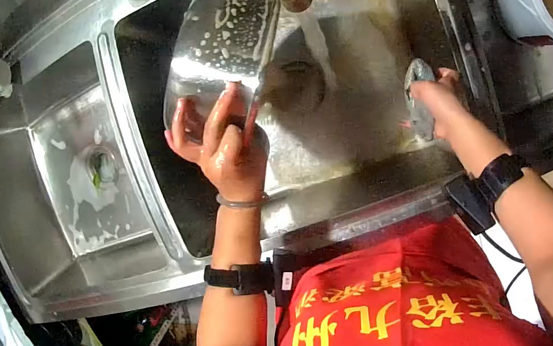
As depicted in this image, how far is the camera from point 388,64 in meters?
0.694

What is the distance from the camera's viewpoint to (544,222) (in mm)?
282

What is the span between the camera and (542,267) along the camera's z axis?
273 millimetres

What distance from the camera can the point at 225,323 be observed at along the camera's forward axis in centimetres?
36.6

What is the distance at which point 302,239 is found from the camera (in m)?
0.539

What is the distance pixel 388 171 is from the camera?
72.9 centimetres

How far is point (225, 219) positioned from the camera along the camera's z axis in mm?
404

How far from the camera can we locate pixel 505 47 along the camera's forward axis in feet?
2.157

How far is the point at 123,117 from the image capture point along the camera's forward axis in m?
0.537
